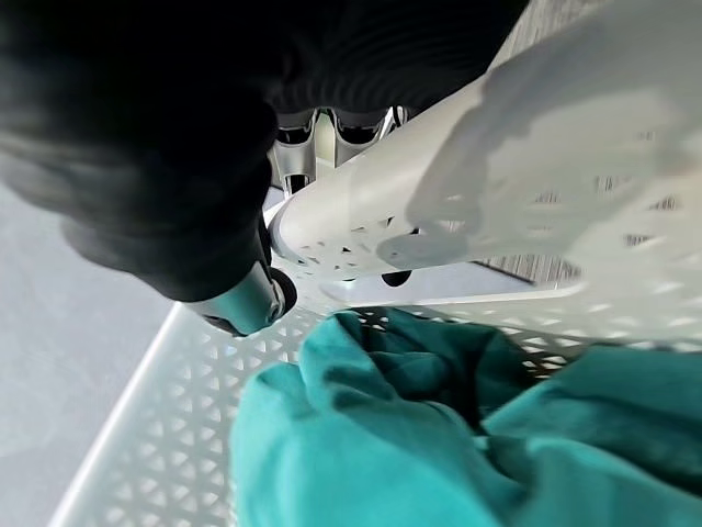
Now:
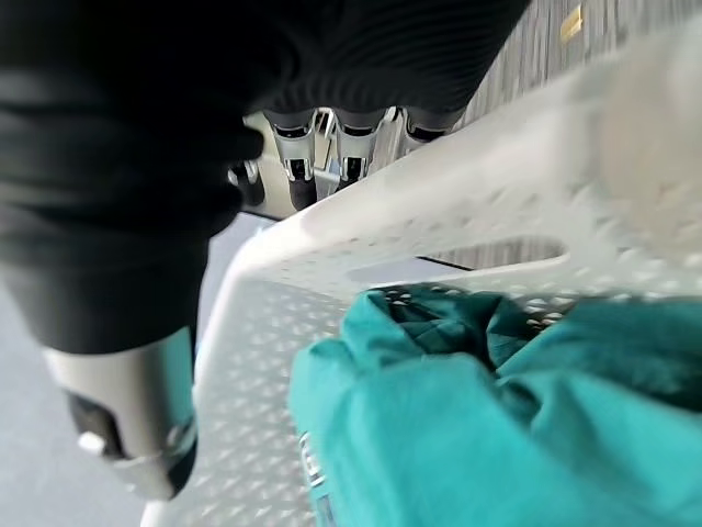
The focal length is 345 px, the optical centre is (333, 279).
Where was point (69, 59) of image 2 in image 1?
on the gripper
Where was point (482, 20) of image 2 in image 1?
on the gripper
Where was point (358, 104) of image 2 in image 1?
on the gripper
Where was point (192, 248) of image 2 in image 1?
on the gripper
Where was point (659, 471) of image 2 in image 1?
out of view
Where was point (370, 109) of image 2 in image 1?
on the gripper
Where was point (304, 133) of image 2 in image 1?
on the gripper
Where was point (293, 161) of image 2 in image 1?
on the gripper
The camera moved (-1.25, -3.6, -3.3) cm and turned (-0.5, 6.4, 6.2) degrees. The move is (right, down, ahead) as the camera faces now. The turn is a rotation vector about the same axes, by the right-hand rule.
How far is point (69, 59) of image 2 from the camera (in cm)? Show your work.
In image 1: it moves with the camera, so can't triangulate
Depth by eye ≈ 4.1 cm
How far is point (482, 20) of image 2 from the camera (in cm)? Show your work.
In image 1: it moves with the camera, so can't triangulate
Depth by eye ≈ 6.1 cm
